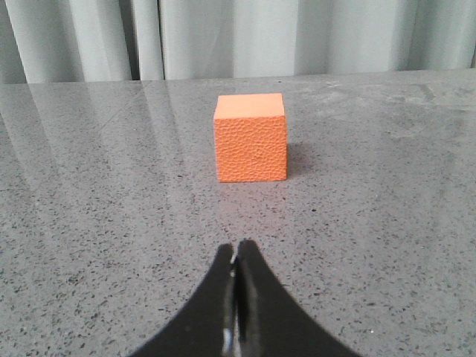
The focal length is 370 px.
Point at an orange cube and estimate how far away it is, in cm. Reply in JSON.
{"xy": [248, 120], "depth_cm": 29.3}
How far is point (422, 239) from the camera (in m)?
0.243
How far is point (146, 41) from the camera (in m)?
0.627
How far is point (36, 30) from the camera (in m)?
0.638
